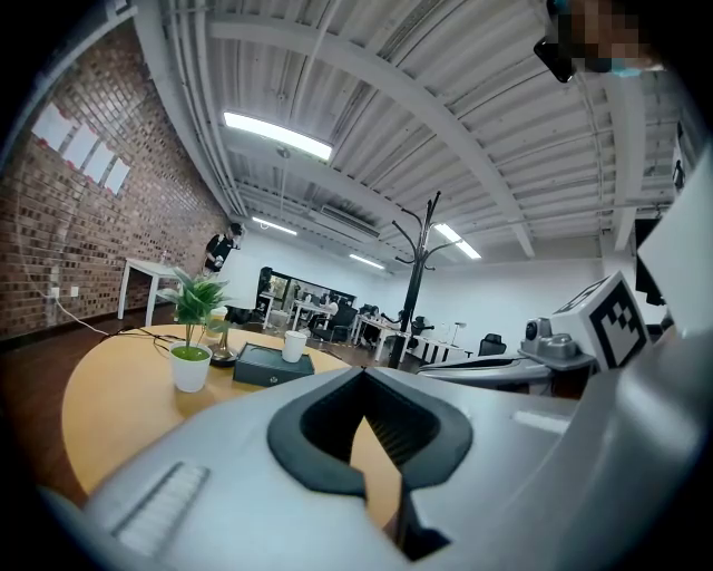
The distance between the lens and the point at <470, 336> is 3.131 meters.
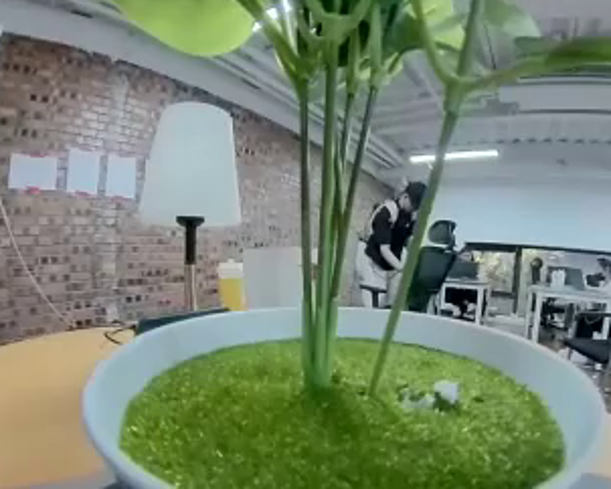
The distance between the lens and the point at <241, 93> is 2.927 meters.
